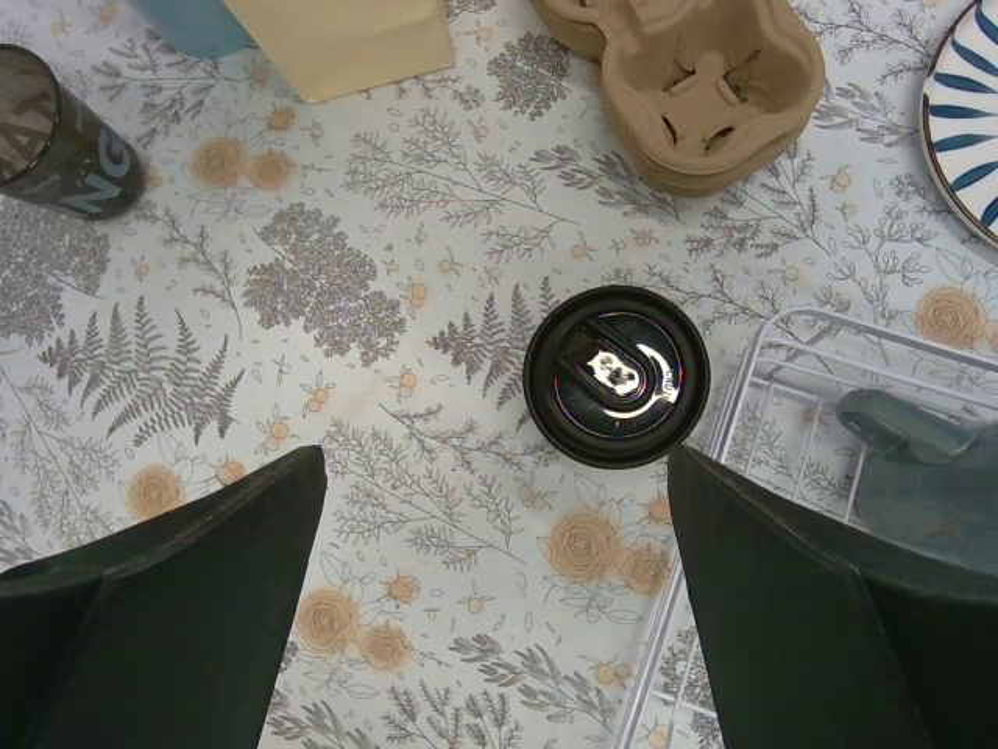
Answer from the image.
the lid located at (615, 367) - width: 8.7 centimetres
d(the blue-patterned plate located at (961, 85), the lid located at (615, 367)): 30.6 centimetres
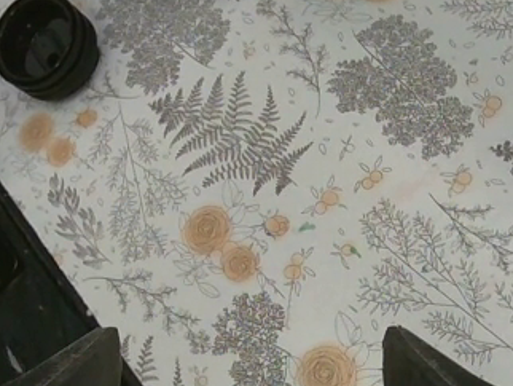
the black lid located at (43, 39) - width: 9.5 centimetres
